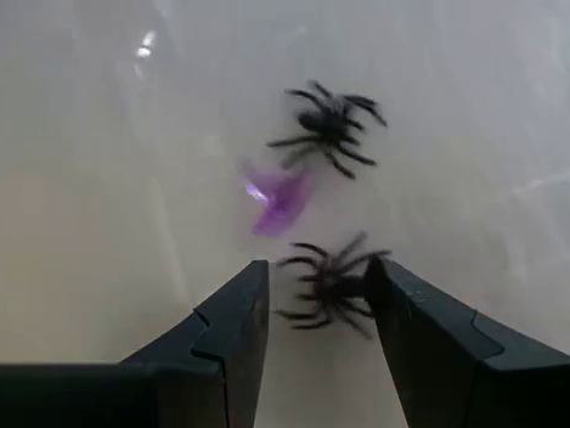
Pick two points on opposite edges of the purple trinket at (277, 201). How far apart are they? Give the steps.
Real size: about 1.9 cm
Endpoints: (277, 172), (277, 235)
Size in pixels = 235 - 172 = 63 px
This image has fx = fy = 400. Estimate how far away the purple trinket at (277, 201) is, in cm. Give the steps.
Distance = focal length * real size / size in pixels = 400 * 1.9 / 63 = 12.1 cm
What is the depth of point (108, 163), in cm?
12.4
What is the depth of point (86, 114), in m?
0.128
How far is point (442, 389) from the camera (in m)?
0.071
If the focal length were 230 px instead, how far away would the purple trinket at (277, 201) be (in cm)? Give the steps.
Distance = focal length * real size / size in pixels = 230 * 1.9 / 63 = 6.9 cm
